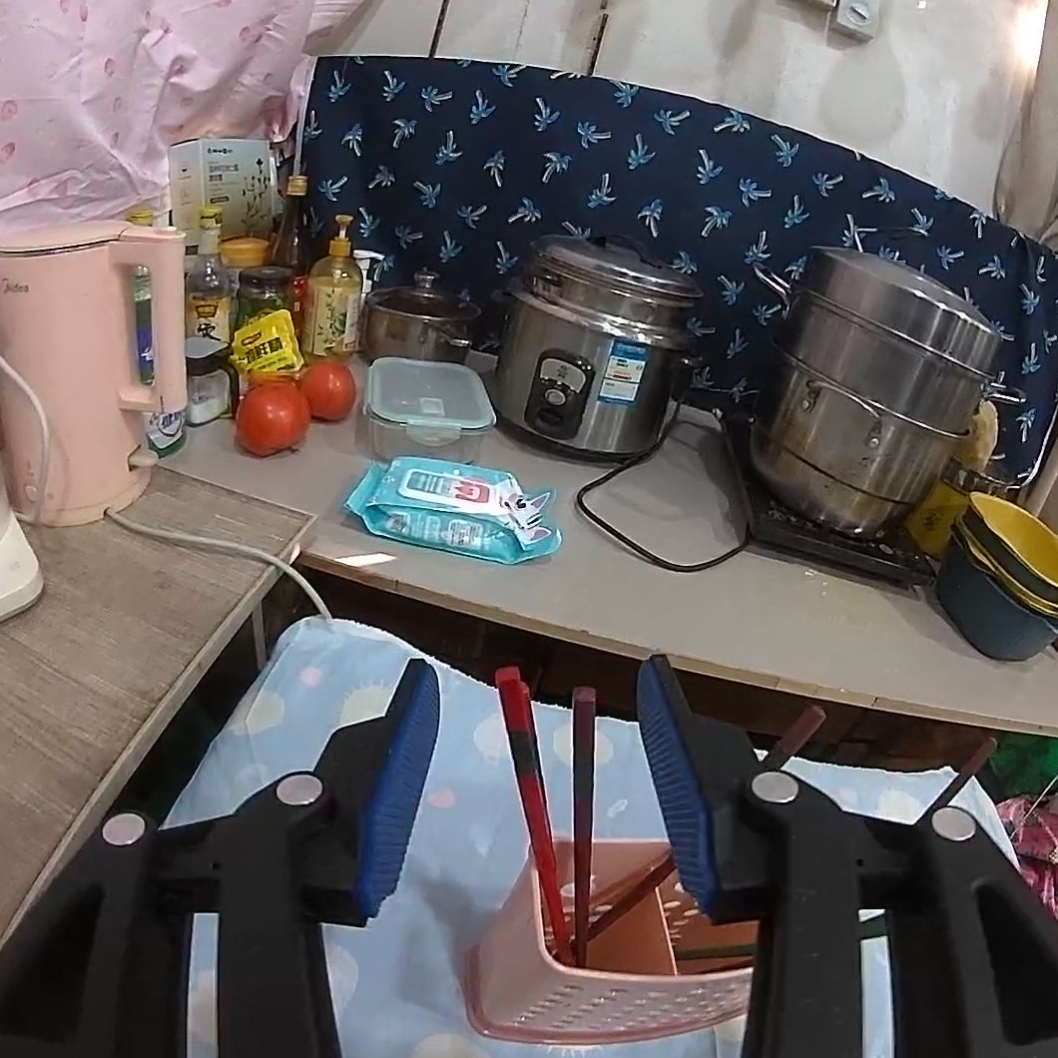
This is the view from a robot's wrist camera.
[request] In a left-right flipped copy of this picture, which side would the wet-wipe pack be on relative to the pink kettle, left or right?
[a] left [b] right
[reply] [a]
[request] Which border of the frame, right or left, lies furthest from the pink kettle?
[a] left [b] right
[reply] [b]
